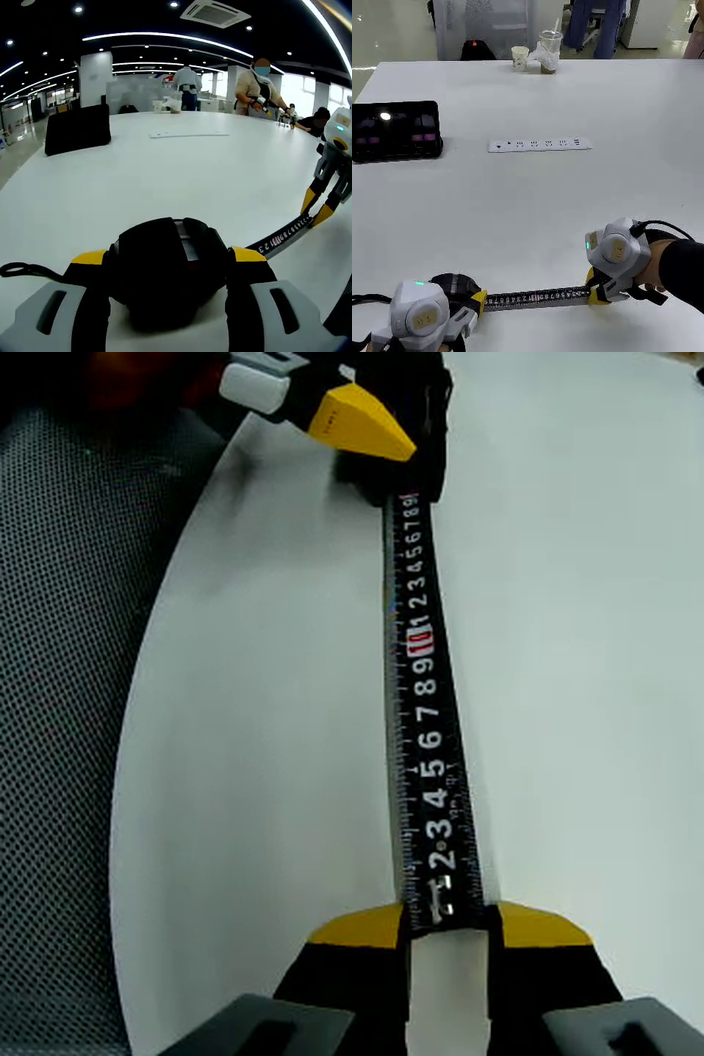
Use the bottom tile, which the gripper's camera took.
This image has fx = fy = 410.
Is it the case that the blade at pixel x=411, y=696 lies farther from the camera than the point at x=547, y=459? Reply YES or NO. NO
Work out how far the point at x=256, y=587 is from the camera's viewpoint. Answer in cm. Approximately 19.9 centimeters.
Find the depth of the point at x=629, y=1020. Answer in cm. Roughly 4.0 centimeters.
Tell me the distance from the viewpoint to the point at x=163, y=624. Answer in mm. It's 206 millimeters away.
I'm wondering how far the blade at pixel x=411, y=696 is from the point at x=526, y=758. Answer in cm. Just about 4.7 centimeters.
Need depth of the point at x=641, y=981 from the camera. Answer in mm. About 93 millimeters.
